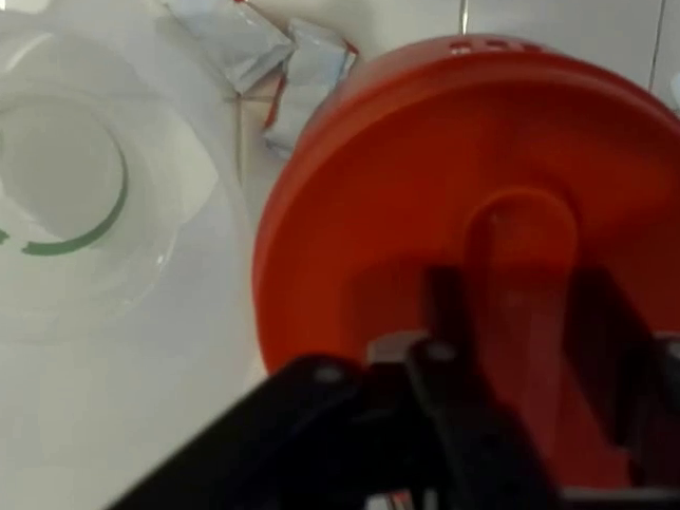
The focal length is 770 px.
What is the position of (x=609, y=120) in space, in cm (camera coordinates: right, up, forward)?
(5.7, 2.9, 16.1)

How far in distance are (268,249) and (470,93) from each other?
0.177 feet

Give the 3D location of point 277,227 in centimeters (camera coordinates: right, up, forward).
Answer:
(-1.3, 0.6, 16.6)

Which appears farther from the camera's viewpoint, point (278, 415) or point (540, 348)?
point (540, 348)

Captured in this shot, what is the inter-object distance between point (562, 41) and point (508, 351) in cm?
28.0

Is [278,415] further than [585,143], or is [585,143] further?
[585,143]

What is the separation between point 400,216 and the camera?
0.166 meters

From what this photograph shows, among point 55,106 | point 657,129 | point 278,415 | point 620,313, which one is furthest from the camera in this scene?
point 55,106

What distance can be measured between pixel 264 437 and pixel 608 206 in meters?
0.100

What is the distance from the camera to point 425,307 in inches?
5.98

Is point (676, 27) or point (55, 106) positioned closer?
point (55, 106)

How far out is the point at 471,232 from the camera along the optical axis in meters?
0.167

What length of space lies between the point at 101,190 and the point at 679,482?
319 mm

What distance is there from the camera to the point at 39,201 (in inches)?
14.59

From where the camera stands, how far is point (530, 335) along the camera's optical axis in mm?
166

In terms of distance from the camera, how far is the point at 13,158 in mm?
363

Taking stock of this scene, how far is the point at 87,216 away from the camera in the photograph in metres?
0.376

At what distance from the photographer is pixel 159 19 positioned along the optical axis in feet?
1.209

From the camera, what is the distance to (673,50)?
1.343ft

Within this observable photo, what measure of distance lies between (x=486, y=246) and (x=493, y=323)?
1.7 centimetres

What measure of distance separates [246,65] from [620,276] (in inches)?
9.80

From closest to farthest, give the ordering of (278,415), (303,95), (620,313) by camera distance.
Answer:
(278,415) → (620,313) → (303,95)

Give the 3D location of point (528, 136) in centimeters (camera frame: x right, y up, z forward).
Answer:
(4.0, 2.5, 16.1)
